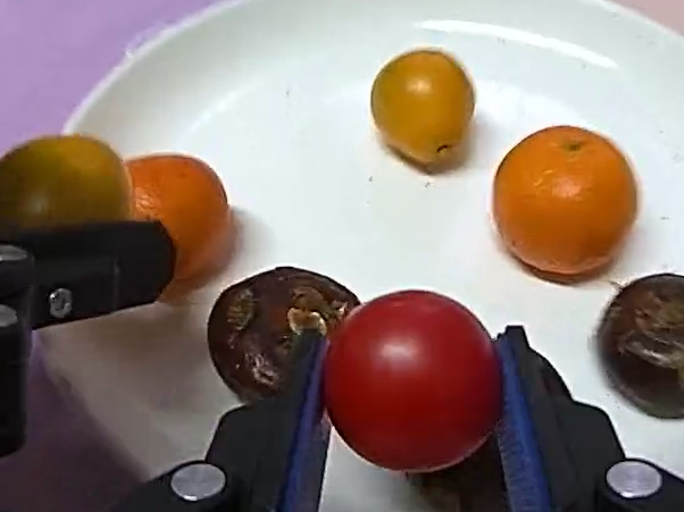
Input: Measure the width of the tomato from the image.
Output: 1.1 in
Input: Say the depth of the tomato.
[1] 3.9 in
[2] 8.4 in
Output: [1]
